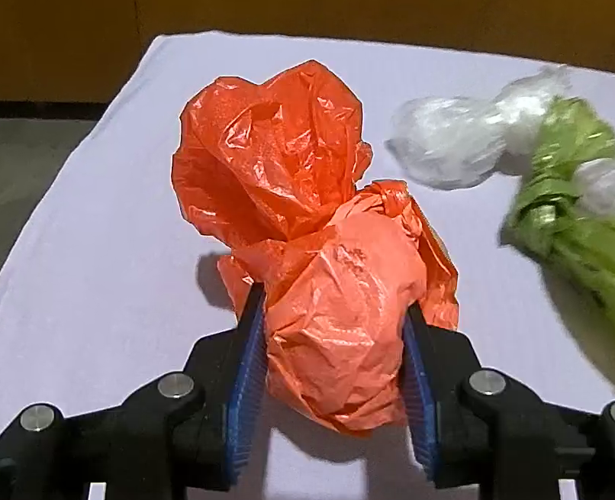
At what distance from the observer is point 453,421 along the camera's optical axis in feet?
0.23

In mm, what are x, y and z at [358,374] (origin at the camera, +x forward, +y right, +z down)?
(97, 10, 27)

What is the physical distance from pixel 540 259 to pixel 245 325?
173mm

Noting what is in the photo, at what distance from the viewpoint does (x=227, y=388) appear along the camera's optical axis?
0.08m

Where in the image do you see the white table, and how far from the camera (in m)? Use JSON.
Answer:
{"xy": [69, 292], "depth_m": 0.187}

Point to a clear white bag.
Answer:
(458, 140)

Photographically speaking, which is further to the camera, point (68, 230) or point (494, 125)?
point (494, 125)

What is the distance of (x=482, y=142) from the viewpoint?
0.23 m

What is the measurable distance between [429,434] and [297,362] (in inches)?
1.45

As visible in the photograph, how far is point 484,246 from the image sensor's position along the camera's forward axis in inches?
8.63

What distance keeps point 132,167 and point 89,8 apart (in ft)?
2.97

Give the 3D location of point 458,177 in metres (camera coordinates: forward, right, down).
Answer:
(0.243, 0.082, -0.038)

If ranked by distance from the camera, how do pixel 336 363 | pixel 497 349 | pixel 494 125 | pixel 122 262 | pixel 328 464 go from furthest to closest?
pixel 494 125 > pixel 122 262 > pixel 497 349 > pixel 328 464 > pixel 336 363

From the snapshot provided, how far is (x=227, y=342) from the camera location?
0.09 metres

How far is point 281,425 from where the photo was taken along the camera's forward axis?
0.16 m

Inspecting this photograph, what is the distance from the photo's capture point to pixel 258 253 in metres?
0.12

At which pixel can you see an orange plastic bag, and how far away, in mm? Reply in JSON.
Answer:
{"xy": [328, 308], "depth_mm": 101}

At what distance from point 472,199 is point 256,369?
0.18m

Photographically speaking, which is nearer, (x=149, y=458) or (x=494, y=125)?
(x=149, y=458)

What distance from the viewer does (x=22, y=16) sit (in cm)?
89.1
